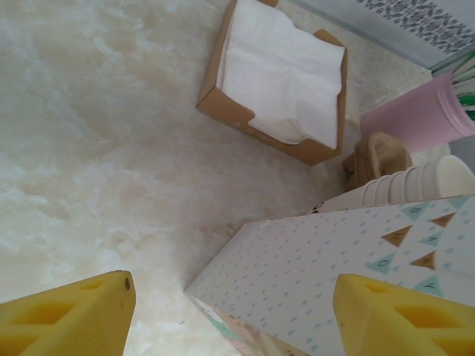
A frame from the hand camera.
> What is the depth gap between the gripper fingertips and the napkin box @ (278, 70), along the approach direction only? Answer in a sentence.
In the pointing direction, the distance still to close between the jaws and the napkin box @ (278, 70) is 0.368 metres.
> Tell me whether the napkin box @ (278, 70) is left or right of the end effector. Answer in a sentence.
With respect to the fingers, the napkin box @ (278, 70) is located on the right.
